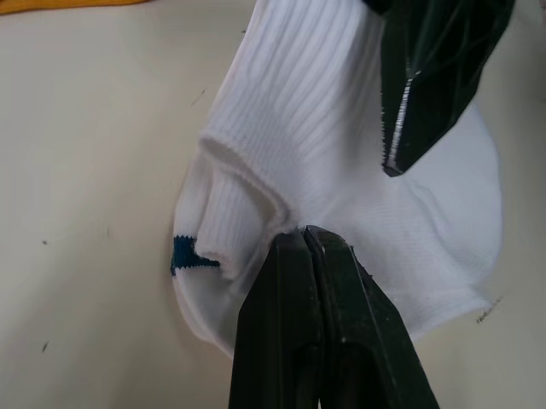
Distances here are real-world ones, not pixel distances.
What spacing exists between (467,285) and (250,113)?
84mm

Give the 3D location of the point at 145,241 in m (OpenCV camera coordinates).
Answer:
(-0.038, 0.011, 0.100)

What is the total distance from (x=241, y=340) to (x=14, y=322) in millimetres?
67

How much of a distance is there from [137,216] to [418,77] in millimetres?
85

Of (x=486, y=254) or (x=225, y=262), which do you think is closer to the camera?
(x=225, y=262)

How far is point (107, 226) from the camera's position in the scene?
0.10 m

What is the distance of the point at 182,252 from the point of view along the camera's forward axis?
0.09 m

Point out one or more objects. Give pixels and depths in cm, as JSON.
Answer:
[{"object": "white socks", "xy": [315, 146], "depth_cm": 10.0}]

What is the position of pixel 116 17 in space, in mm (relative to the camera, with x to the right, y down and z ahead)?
(-68, -81, 146)

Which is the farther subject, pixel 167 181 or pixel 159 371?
pixel 167 181

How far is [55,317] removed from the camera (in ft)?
0.29

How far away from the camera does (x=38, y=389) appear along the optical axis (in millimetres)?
81

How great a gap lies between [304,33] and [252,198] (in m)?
0.04

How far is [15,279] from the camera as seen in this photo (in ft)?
0.30

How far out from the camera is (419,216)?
0.11m

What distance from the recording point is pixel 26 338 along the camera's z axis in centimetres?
8.6

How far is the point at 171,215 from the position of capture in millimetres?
103
